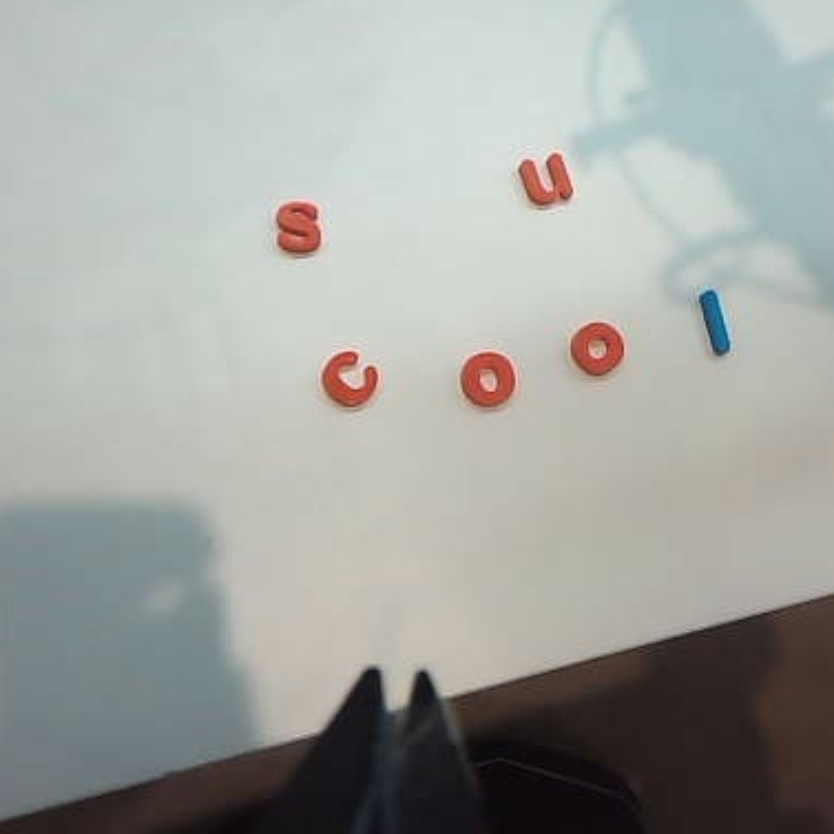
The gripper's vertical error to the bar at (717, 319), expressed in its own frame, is 16.3 centimetres down.
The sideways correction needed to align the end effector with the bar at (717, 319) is 11.5 centimetres to the right.
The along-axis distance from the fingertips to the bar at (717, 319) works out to 36.1 centimetres.
